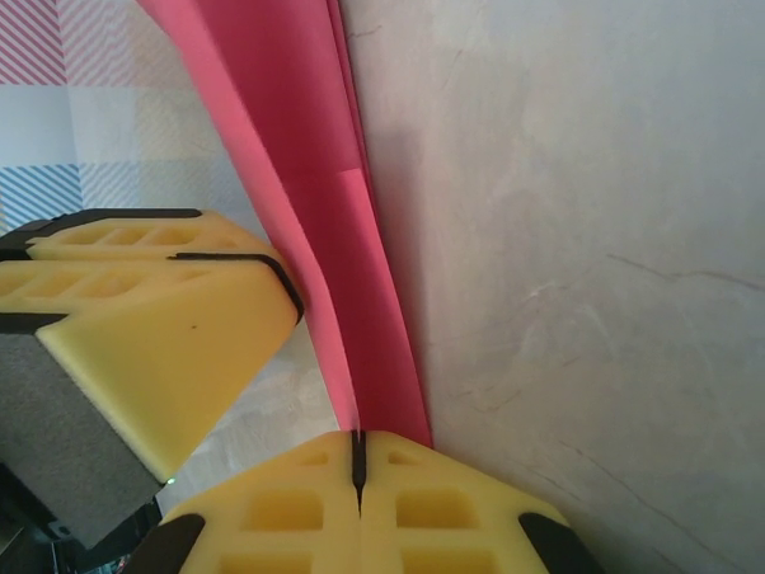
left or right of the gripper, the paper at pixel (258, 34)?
left
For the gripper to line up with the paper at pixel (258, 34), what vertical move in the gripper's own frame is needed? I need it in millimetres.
up by 71 mm
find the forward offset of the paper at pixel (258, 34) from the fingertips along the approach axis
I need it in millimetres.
27 mm
